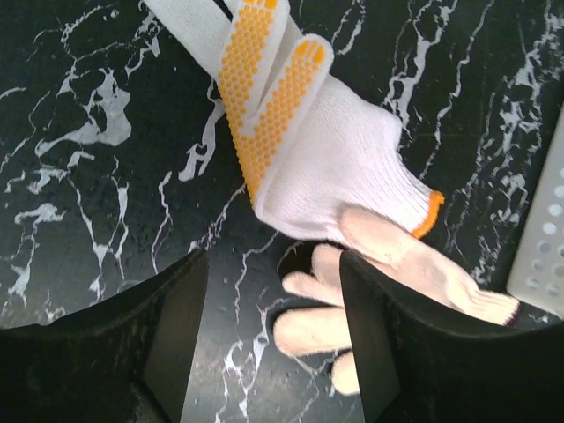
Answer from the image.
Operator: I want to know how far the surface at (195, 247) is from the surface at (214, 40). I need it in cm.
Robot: 11.9
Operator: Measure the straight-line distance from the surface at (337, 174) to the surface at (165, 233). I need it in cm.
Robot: 11.0
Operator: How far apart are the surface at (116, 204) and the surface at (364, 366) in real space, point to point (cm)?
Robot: 15.5
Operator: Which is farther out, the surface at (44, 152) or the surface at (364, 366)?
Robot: surface at (44, 152)
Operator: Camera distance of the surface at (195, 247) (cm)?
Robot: 21.0
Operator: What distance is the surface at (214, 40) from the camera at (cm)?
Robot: 19.0
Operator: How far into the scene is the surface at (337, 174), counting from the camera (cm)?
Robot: 21.6
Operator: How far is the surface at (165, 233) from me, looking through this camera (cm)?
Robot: 20.4
